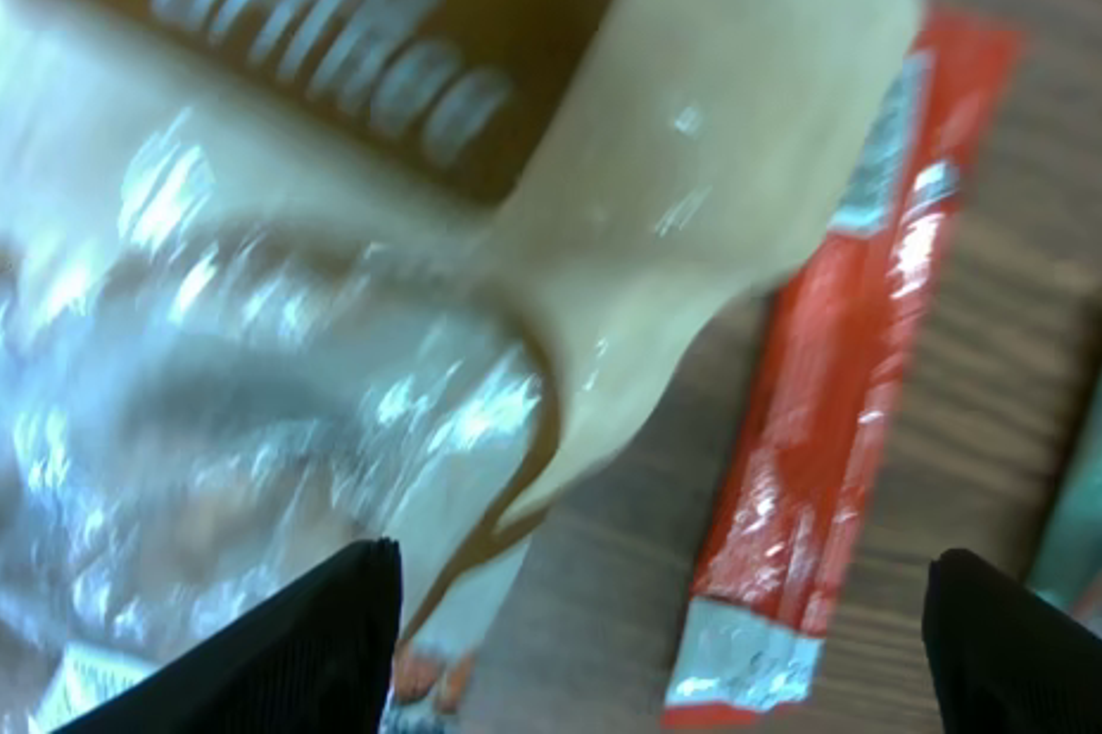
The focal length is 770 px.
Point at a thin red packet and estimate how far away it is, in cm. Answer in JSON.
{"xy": [851, 307], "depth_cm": 14.5}
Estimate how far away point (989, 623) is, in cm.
7.7
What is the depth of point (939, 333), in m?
0.160
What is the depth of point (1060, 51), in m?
0.147
